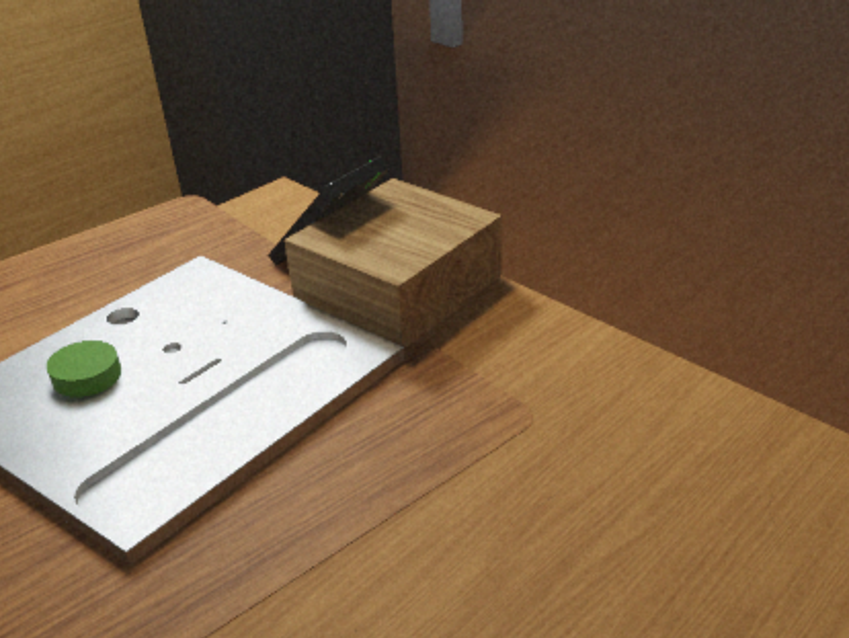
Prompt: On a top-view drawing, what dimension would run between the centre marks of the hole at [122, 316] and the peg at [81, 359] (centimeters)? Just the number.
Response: 7

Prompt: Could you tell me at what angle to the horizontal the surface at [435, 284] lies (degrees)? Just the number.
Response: 90

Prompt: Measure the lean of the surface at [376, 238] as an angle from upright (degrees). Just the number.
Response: 90

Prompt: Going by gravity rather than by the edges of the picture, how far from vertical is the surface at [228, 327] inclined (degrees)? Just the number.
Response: 90

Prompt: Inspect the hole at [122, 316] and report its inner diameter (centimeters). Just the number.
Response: 2

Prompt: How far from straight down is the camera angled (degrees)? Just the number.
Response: 56

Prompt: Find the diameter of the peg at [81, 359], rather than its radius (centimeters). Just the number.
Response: 4

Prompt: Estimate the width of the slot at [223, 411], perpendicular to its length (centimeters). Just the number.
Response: 3

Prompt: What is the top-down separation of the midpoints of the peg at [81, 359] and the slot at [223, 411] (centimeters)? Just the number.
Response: 10

